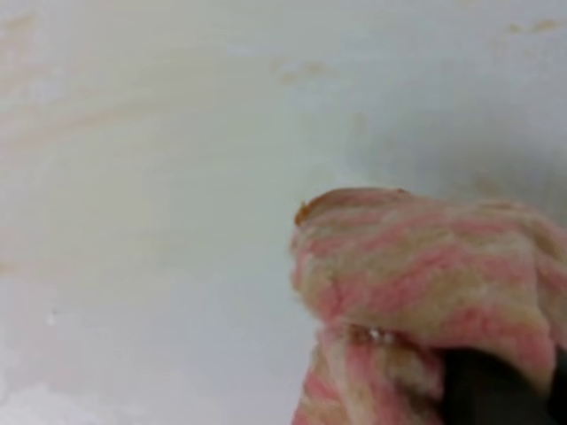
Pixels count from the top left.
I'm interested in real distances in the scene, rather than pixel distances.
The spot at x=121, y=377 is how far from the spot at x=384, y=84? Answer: about 16.4 cm
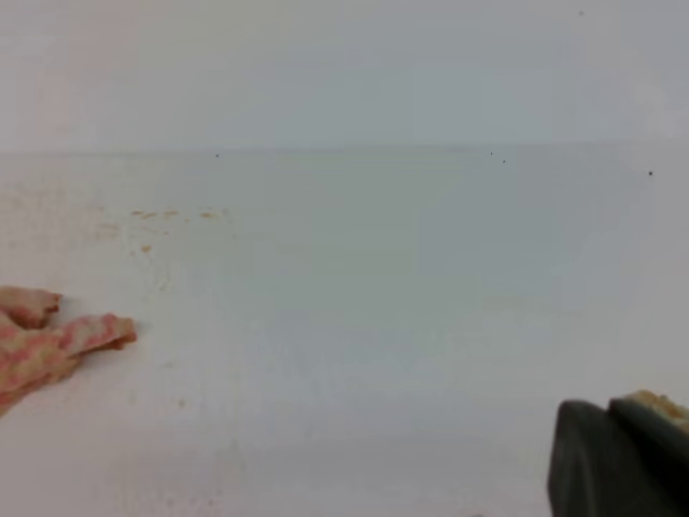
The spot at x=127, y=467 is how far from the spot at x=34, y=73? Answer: about 39.9 cm
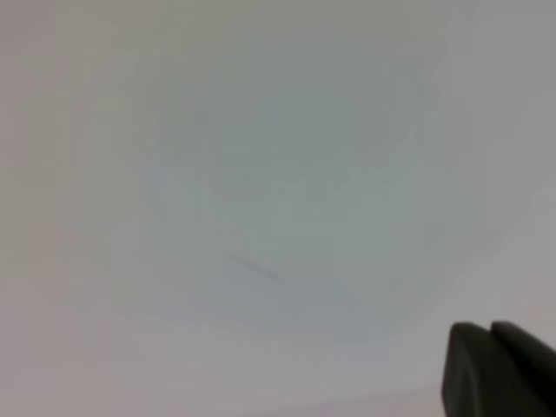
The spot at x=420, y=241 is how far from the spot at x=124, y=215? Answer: about 25.7 cm
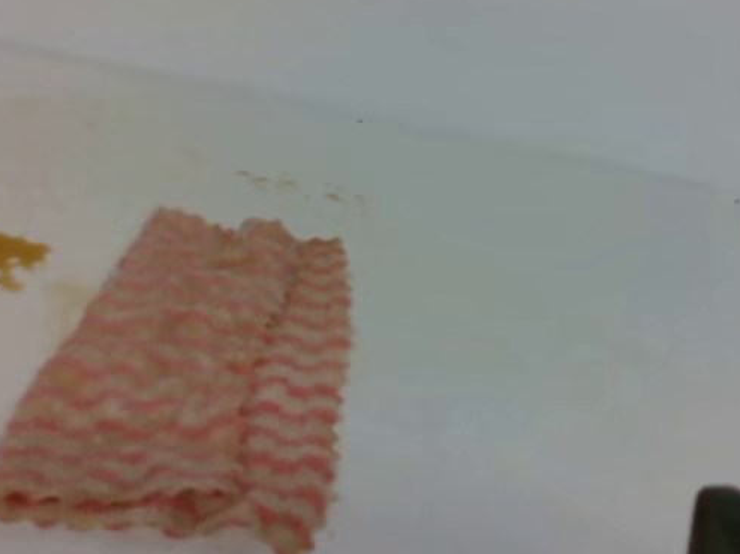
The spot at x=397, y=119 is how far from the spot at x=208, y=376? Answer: about 29.5 cm
